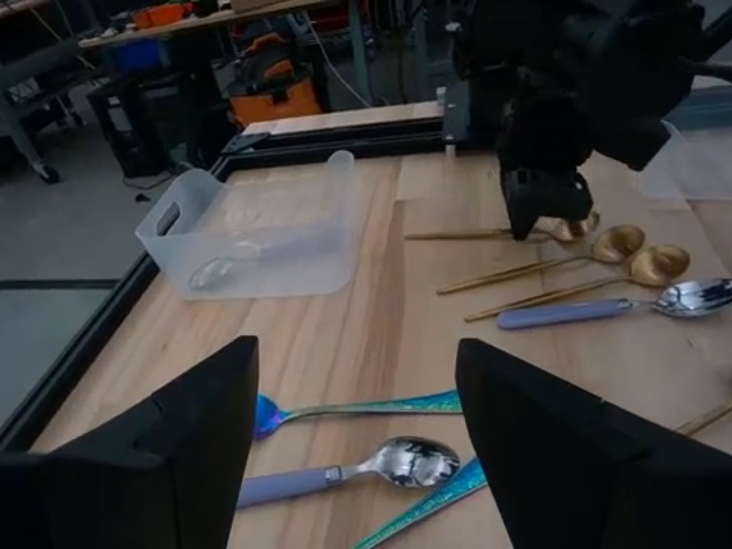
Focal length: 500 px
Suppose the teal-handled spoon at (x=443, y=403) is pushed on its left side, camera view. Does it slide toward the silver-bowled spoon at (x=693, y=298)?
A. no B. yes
B
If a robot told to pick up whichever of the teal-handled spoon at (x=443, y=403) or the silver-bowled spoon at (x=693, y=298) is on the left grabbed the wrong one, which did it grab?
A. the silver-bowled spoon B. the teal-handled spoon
A
